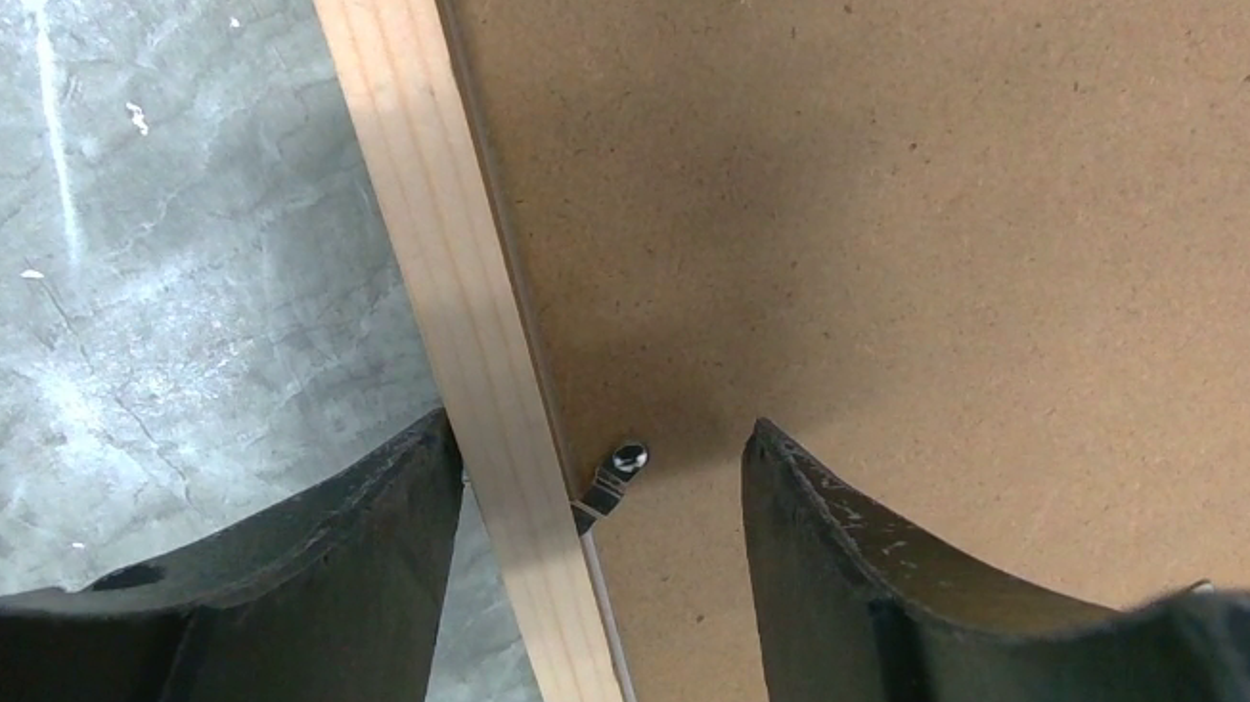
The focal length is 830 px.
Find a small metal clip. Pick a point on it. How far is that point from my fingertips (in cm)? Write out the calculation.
Where the fingertips would meet: at (603, 431), depth ~ 14.9 cm
Small metal clip: at (619, 467), depth ~ 15.6 cm
Forward = object depth - fingertip depth = 15.6 - 14.9 = 0.7 cm
Right of the fingertips ~ 0.3 cm
Down from the fingertips ~ 0.8 cm
Total distance = sqrt(forward**2 + right**2 + down**2) = sqrt(0.7**2 + 0.3**2 + 0.8**2) = 1.1 cm
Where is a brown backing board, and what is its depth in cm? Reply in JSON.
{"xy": [975, 142], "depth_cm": 14.8}
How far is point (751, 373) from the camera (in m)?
0.158
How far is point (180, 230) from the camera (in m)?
0.128
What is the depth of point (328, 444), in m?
0.149
